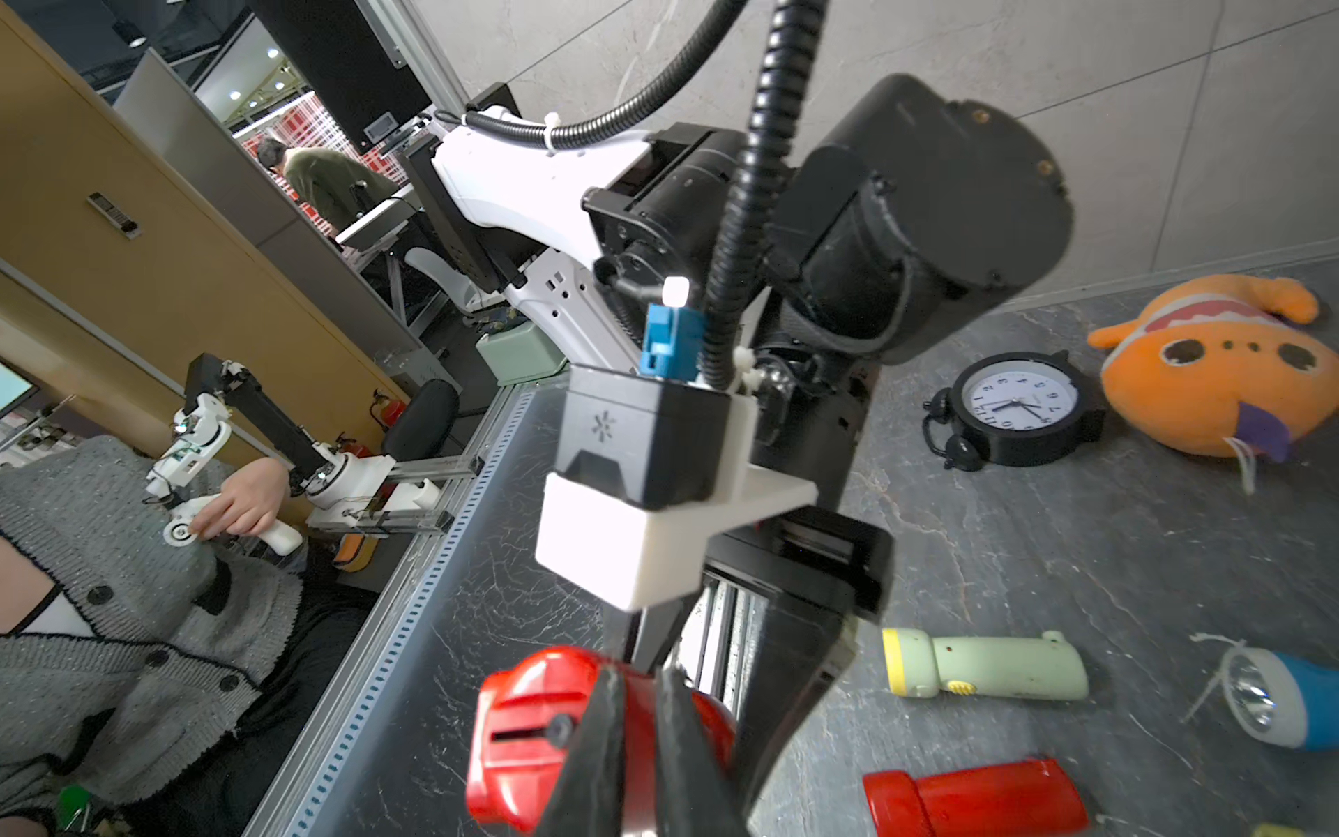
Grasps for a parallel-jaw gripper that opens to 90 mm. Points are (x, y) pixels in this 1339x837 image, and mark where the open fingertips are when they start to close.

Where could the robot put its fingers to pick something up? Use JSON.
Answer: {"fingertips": [[965, 634], [988, 717]]}

